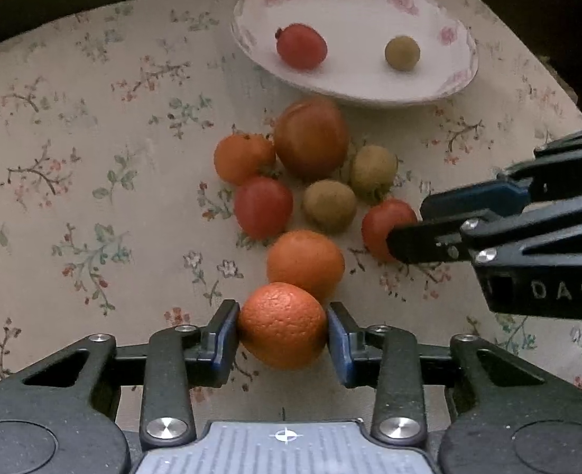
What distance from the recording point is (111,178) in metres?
0.21

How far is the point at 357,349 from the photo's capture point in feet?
0.36

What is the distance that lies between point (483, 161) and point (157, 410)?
0.810ft

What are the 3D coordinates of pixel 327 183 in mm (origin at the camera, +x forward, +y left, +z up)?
(199, -19, 27)

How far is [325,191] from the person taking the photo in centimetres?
19.5

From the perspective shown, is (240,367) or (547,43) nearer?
(240,367)

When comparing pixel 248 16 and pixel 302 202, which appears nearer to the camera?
pixel 302 202

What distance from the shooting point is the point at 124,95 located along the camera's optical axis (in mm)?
248

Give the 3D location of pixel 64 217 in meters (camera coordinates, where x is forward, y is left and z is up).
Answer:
(0.198, 0.128, 0.010)

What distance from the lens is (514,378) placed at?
75 millimetres

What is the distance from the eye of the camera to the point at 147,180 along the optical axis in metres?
0.21

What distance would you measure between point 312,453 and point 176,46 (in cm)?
30.4

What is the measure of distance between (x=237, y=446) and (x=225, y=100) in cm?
23.4

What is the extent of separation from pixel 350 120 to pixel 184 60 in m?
0.14

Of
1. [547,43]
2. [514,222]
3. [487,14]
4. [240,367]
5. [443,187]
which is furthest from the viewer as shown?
[547,43]

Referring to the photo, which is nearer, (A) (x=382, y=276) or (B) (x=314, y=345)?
(B) (x=314, y=345)

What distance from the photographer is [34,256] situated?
18.4 centimetres

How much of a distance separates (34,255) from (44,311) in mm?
34

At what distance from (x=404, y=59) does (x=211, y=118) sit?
14.4 centimetres

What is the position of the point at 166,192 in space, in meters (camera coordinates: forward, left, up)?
(0.212, 0.069, 0.024)

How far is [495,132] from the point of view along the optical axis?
0.25 metres

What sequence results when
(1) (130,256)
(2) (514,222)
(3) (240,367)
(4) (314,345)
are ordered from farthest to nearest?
(1) (130,256) > (3) (240,367) > (4) (314,345) > (2) (514,222)

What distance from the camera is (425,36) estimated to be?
28.5 cm
